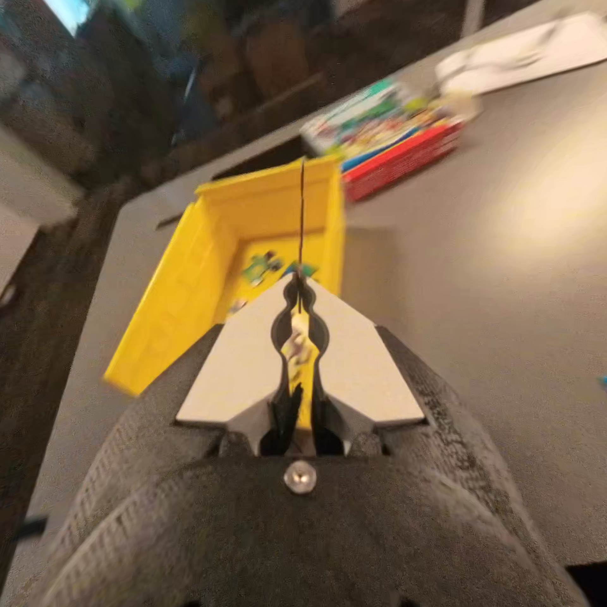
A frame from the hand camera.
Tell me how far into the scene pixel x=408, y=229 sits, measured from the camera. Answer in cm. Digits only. 34.2
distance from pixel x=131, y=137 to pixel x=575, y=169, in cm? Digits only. 402.8
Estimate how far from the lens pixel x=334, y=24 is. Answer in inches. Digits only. 112.6
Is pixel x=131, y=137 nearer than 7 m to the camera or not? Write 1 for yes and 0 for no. 1
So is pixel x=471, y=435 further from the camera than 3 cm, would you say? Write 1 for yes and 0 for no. 1
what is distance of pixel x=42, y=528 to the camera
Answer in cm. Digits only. 30.2
